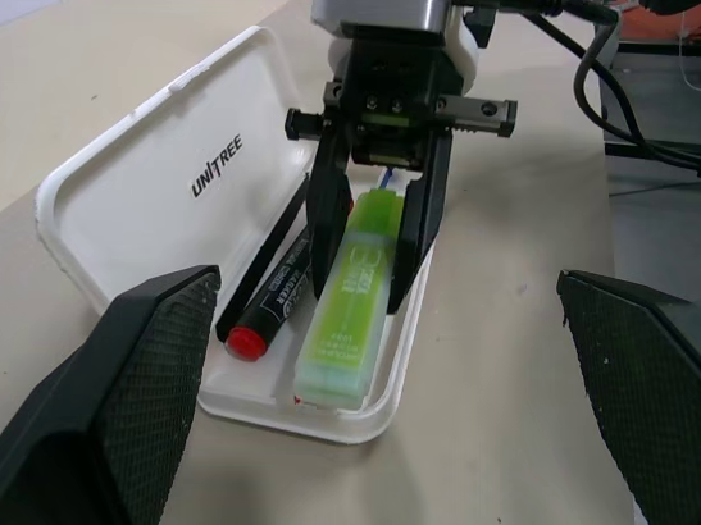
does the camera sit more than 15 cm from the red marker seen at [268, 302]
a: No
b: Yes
b
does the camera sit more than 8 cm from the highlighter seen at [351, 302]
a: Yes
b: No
a
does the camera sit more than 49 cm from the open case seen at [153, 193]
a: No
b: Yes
a
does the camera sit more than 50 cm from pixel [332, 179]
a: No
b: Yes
a
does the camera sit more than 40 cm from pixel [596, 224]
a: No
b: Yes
a
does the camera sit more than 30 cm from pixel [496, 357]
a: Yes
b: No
b
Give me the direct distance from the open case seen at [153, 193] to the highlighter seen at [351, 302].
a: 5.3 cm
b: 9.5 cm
b
